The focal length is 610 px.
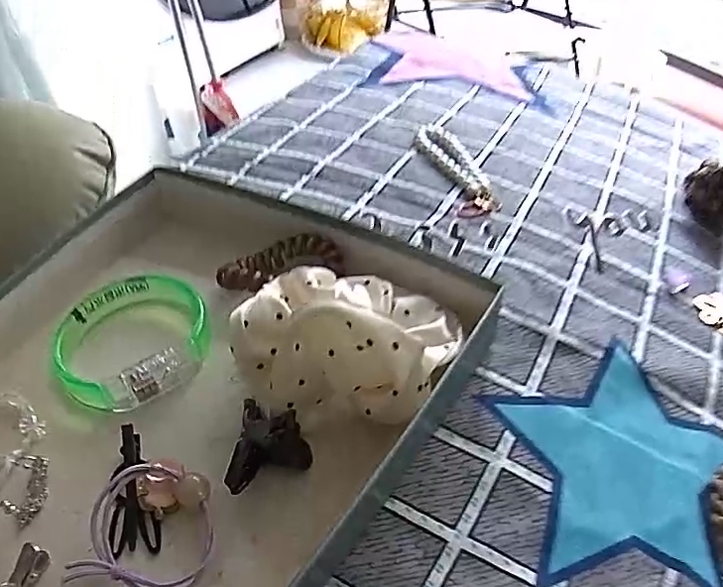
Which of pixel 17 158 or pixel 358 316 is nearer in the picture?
pixel 358 316

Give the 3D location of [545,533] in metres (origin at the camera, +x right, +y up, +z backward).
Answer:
(0.074, -0.086, -0.214)

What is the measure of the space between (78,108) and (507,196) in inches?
37.24

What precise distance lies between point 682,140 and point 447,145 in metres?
0.23

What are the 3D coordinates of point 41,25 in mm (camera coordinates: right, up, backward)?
(-505, 502, -883)

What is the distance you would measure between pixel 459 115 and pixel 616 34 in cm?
169.2

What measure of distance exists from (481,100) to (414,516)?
366 mm

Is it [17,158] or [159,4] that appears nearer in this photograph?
[17,158]

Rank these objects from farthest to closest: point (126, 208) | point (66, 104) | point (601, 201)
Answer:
point (66, 104)
point (601, 201)
point (126, 208)

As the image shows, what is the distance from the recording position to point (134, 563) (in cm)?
19.8

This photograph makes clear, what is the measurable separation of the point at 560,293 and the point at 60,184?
1.505ft

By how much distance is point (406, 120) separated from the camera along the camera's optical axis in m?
0.45

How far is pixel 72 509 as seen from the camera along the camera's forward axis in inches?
8.39

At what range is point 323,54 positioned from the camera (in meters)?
1.99

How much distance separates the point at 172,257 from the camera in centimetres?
32.3

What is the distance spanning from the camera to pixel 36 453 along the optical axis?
23.2cm

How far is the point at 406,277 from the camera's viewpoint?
283 mm

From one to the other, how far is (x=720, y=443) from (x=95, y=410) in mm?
289

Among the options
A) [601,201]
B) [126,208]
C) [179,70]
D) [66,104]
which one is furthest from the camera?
[179,70]

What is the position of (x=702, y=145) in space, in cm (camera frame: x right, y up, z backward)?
(29.8, 14.6, -46.4)

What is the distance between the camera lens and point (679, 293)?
1.040ft

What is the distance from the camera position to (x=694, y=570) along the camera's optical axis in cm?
20.1

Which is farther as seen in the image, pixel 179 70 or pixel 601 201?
pixel 179 70
